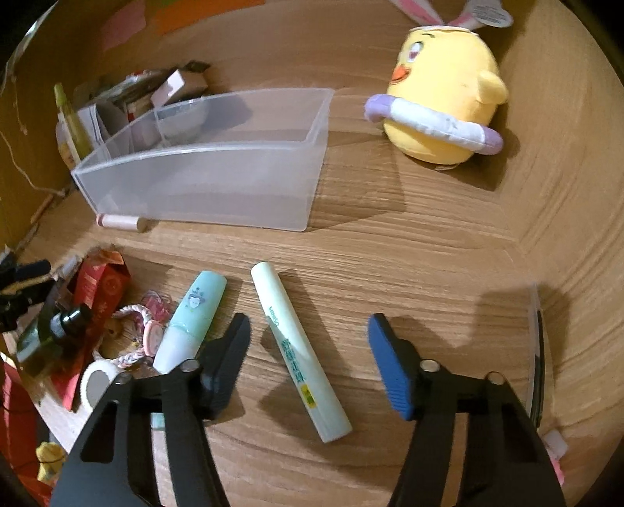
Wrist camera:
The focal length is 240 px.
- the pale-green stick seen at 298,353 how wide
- 15 millimetres.
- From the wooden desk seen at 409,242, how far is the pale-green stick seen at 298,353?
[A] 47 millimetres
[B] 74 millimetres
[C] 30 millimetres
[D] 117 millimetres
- D
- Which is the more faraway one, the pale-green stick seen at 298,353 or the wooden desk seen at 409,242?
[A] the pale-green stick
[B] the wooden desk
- B
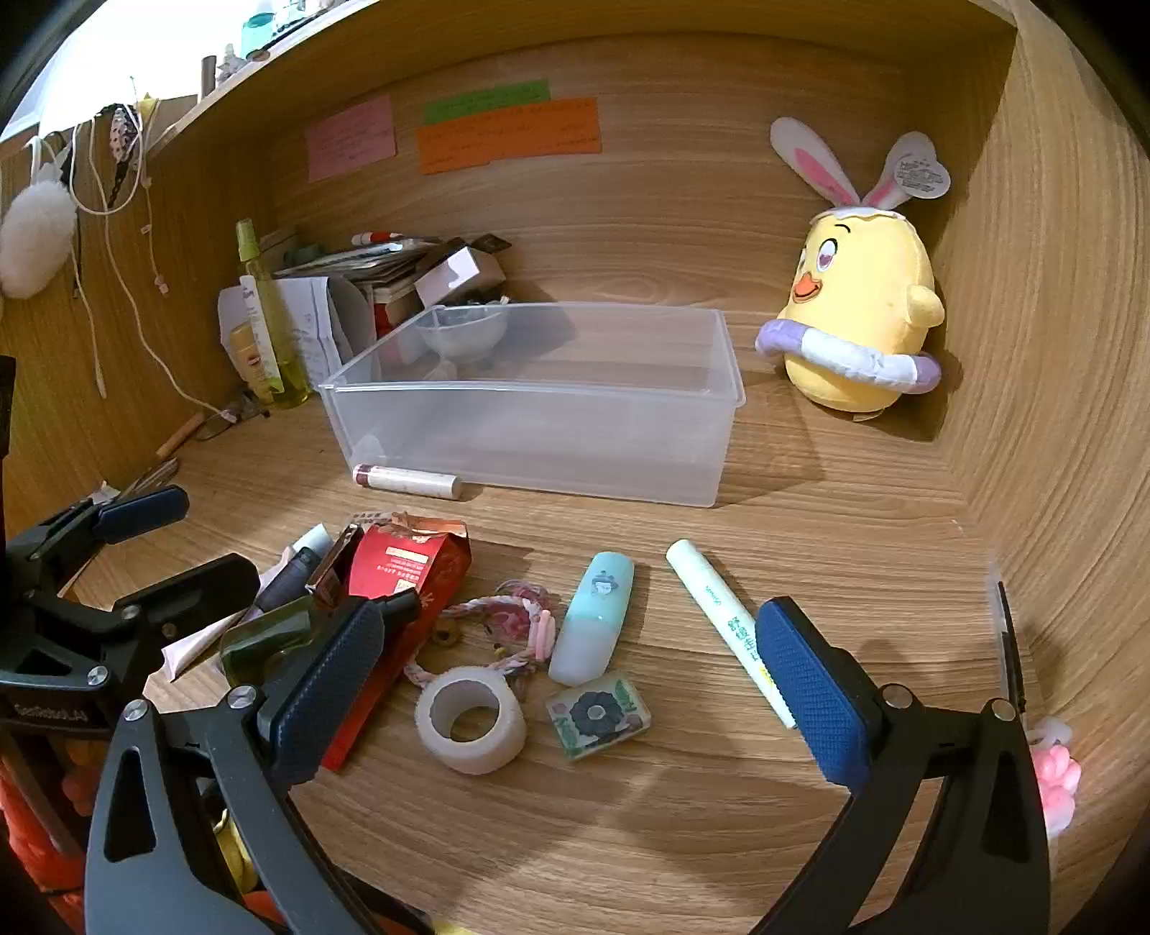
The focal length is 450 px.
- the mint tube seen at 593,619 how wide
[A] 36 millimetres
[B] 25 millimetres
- B
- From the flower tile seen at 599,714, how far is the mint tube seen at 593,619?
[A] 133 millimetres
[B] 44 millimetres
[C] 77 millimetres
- B
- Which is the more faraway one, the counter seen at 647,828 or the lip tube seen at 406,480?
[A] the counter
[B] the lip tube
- B
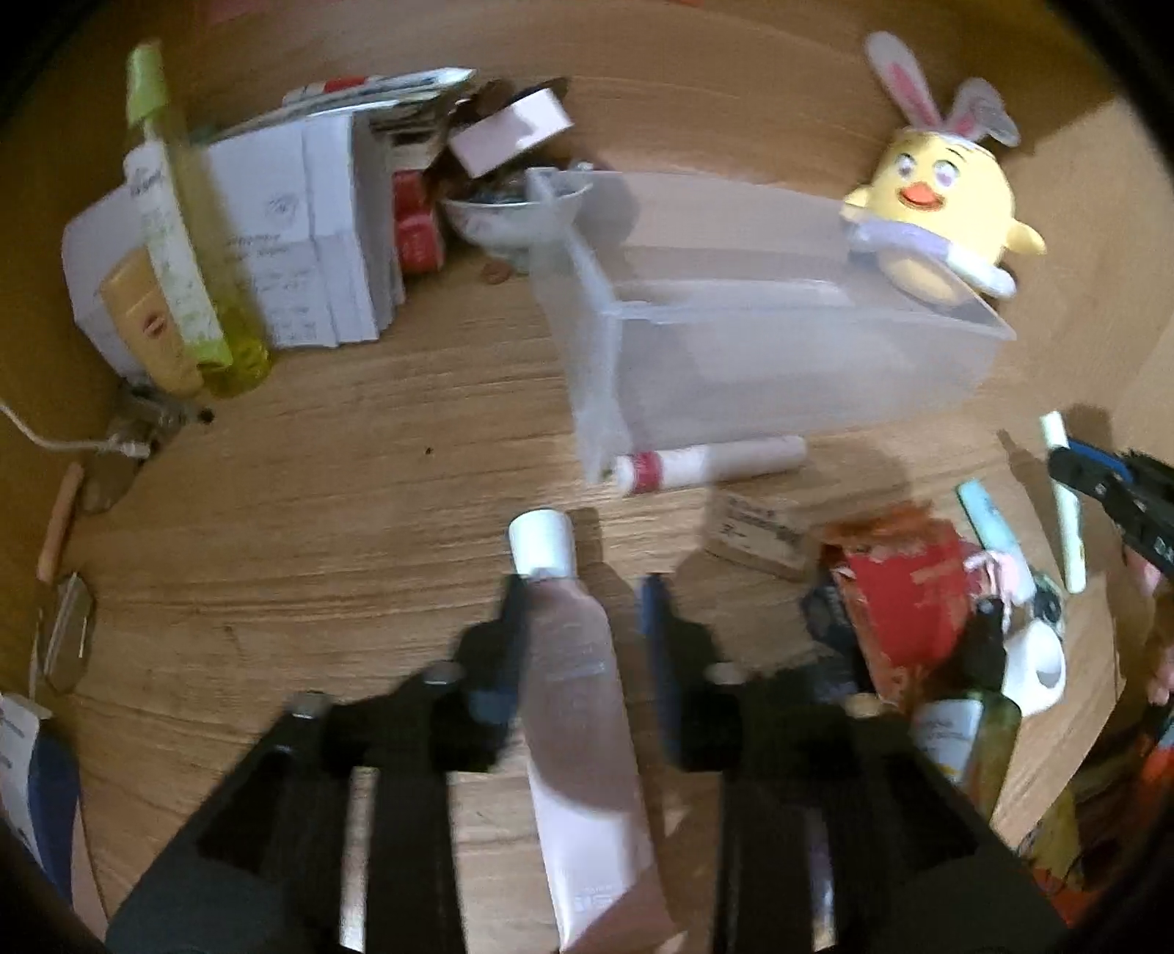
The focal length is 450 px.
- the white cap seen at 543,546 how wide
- 20 millimetres.
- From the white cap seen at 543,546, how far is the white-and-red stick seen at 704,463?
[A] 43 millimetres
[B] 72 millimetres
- B
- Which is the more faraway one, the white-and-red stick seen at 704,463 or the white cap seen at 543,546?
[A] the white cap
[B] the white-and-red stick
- B
